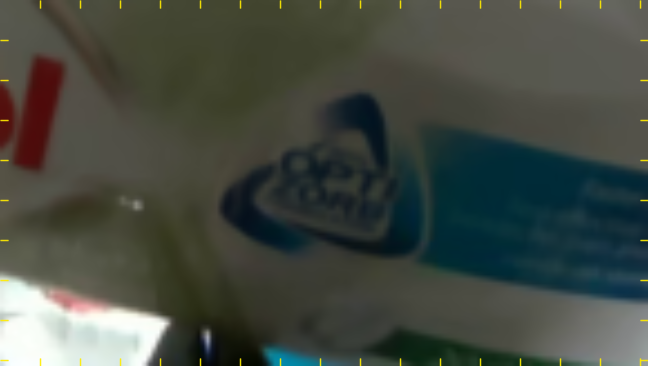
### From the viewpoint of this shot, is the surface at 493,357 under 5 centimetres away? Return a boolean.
False

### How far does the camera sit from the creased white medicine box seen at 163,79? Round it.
The creased white medicine box seen at 163,79 has a depth from the camera of 7 centimetres.

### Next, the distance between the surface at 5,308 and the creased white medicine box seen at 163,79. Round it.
The 3D distance between the surface at 5,308 and the creased white medicine box seen at 163,79 comes to 7 centimetres.

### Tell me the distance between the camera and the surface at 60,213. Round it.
From the look of it, the surface at 60,213 is 8 centimetres from the camera.

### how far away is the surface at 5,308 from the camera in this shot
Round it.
Relative to the camera, the surface at 5,308 sits at a depth of 12 centimetres.

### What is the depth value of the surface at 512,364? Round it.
The surface at 512,364 lies at roughly 9 centimetres from the camera.

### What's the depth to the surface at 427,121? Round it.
The surface at 427,121 is at a depth of 8 centimetres.

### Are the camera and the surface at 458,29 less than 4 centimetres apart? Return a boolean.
False

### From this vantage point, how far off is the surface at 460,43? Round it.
Looking through the camera, the surface at 460,43 is about 7 centimetres away.

